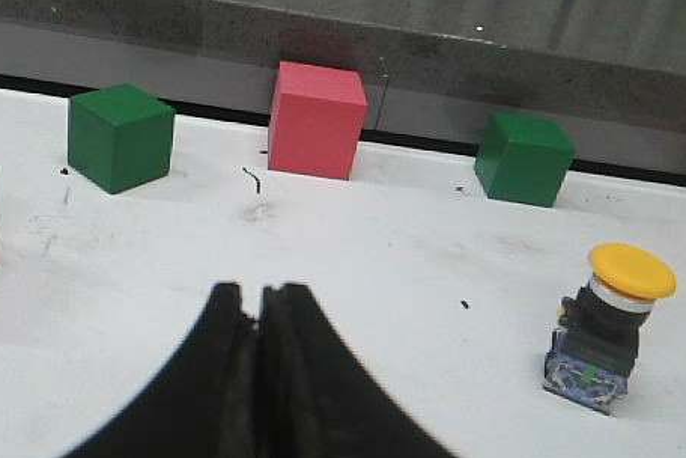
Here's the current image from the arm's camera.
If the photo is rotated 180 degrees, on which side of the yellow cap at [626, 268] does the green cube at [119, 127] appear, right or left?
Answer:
right
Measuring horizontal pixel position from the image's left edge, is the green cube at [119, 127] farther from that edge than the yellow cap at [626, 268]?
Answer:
no
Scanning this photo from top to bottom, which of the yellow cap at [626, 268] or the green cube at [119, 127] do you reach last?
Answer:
the yellow cap
